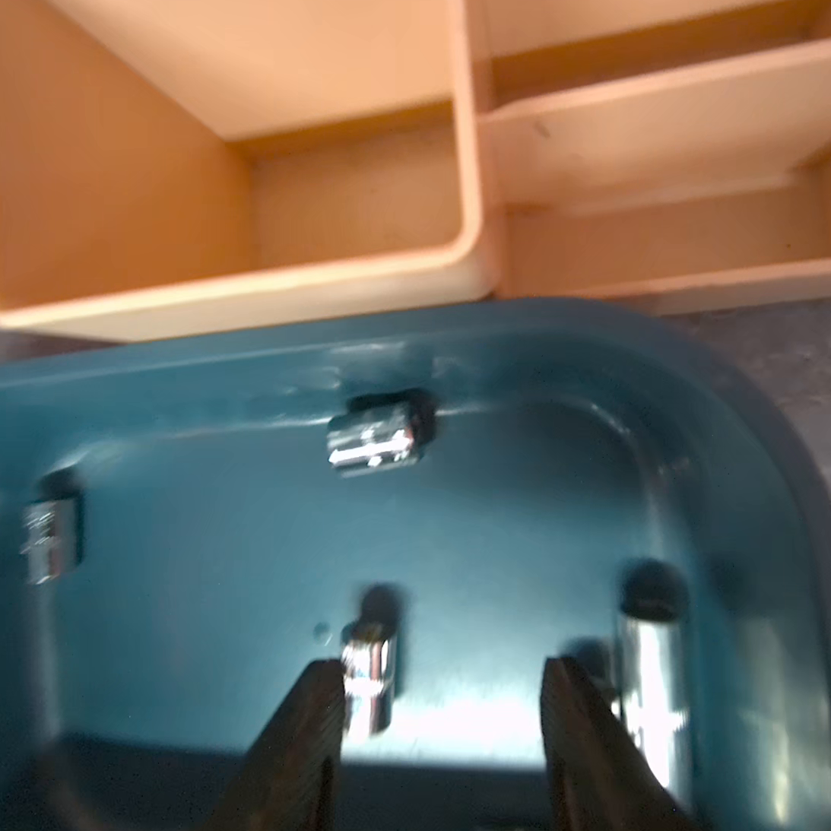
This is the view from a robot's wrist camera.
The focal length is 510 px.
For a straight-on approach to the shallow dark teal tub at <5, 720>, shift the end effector 15 centimeters left and 8 centimeters down.
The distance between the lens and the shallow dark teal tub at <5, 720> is 18 centimeters.
